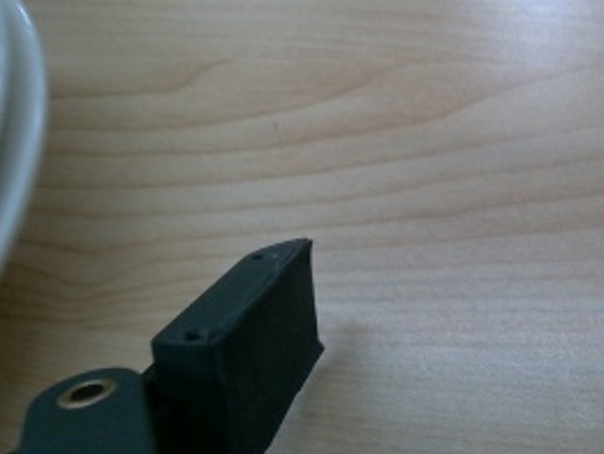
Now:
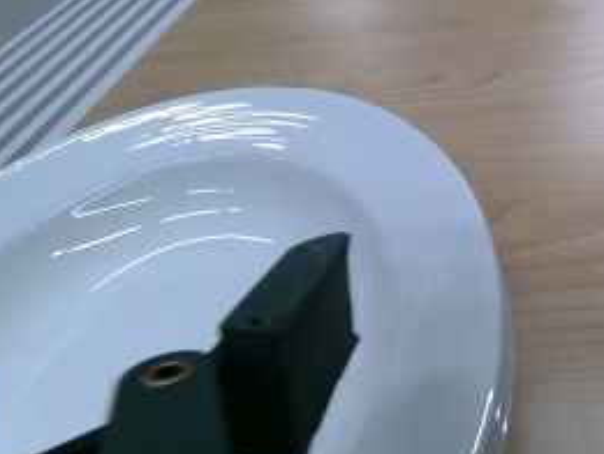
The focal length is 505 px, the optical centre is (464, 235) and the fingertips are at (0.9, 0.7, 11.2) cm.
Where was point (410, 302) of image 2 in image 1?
out of view
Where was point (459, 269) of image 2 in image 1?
out of view
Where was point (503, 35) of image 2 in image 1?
out of view
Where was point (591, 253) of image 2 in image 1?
[293, 132]
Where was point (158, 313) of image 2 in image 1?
out of view
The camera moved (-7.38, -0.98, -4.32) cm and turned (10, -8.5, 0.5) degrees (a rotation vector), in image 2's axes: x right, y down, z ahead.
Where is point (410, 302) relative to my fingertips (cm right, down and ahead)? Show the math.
In image 1: out of view, so can't triangulate
Depth ≈ 12.9 cm
Right of the camera = (x - centre x) * depth / focal length = (410 - 464) * 12.9 / 505 = -1.4 cm
Down from the camera = (y - centre y) * depth / focal length = (302 - 235) * 12.9 / 505 = 1.7 cm
From the fingertips = (right, down, depth) - fingertips = (-1.4, 1.7, 12.9) - (0.9, 0.7, 11.2) = (-2.3, 1.0, 1.7) cm
Between the fingers? maybe
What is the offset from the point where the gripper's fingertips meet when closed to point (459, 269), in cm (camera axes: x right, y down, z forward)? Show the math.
In image 1: out of view, so can't triangulate
Depth ≈ 13.0 cm
Right of the camera = (x - centre x) * depth / focal length = (459 - 464) * 13.0 / 505 = -0.1 cm
Down from the camera = (y - centre y) * depth / focal length = (269 - 235) * 13.0 / 505 = 0.9 cm
From the fingertips = (right, down, depth) - fingertips = (-0.1, 0.9, 13.0) - (0.9, 0.7, 11.2) = (-1.0, 0.2, 1.8) cm
Between the fingers? no
